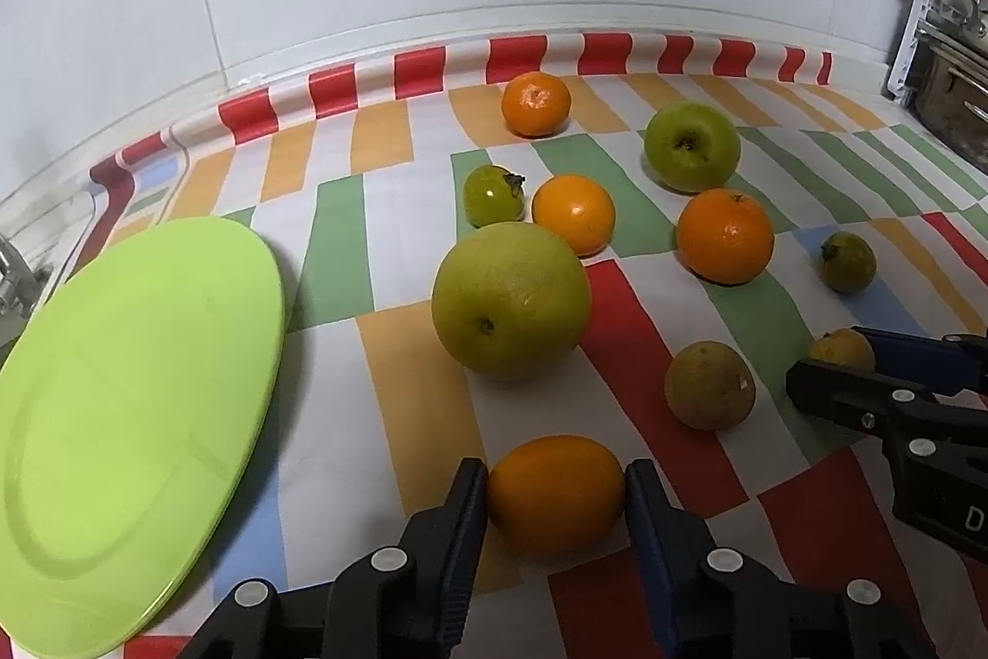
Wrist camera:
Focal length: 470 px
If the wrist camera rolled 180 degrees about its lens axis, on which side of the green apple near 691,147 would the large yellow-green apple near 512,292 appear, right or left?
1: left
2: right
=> 2
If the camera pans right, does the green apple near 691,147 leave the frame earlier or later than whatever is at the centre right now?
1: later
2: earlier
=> 1
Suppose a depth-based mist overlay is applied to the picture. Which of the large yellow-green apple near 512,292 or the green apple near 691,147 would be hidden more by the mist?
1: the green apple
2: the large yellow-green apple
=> 1
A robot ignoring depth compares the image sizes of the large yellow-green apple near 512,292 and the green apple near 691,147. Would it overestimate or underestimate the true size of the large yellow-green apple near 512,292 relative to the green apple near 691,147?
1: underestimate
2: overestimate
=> 2
